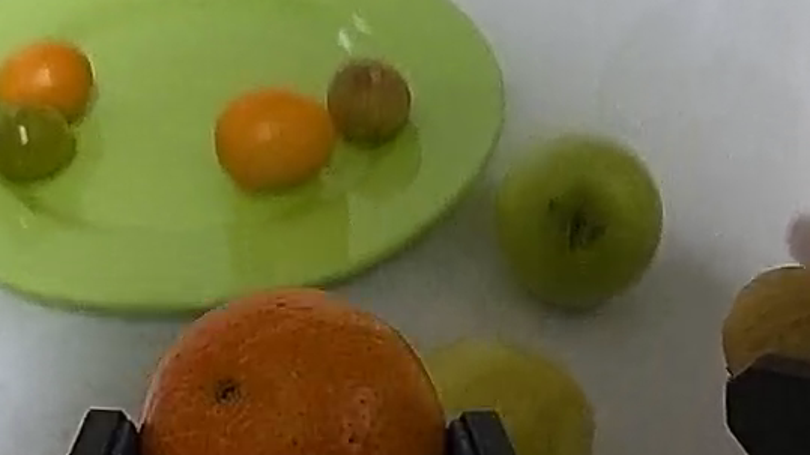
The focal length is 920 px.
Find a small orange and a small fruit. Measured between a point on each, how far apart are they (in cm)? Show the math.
Small orange: pixel (271, 132), depth: about 27.8 cm
Small fruit: pixel (580, 200), depth: about 24.0 cm
Difference across the image: about 8.6 cm
Depth difference = 27.8 - 24.0 = 3.8 cm
Total distance = sqrt(difference across the image^2 + depth difference^2) = sqrt(8.6^2 + 3.8^2) = 9.4 cm
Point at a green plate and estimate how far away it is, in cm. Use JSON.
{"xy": [179, 23], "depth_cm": 37.3}
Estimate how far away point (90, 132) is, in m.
0.32
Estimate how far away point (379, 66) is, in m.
0.30
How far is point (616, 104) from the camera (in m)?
0.34
